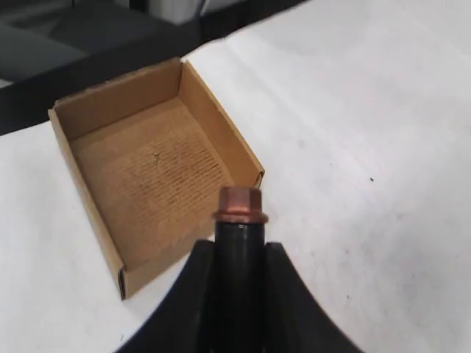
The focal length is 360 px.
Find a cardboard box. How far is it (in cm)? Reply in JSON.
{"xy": [147, 168], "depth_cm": 33.0}
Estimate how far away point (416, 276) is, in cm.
30.5
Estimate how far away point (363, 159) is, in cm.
38.3
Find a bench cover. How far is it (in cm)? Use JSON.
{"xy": [369, 111], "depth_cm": 43.7}
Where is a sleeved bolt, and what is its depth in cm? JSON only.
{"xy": [240, 209], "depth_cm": 11.2}
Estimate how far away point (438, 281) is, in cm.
30.6
